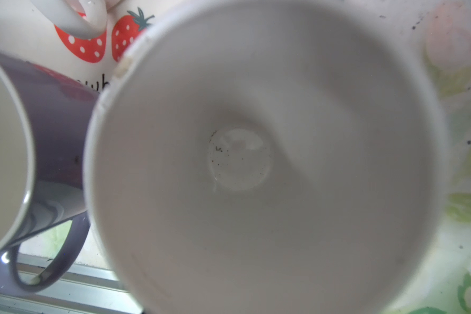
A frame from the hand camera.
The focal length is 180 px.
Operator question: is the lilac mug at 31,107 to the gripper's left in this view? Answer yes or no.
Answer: Yes
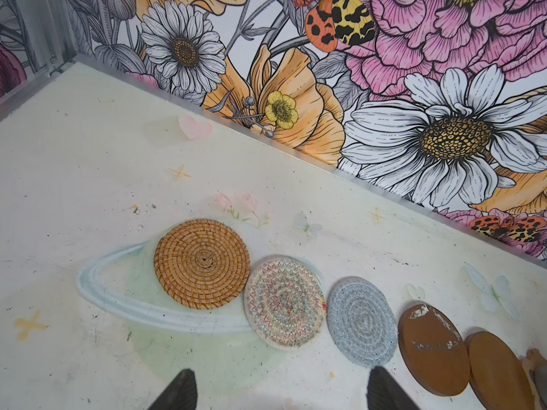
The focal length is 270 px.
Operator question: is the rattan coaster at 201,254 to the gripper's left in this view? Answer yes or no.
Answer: Yes
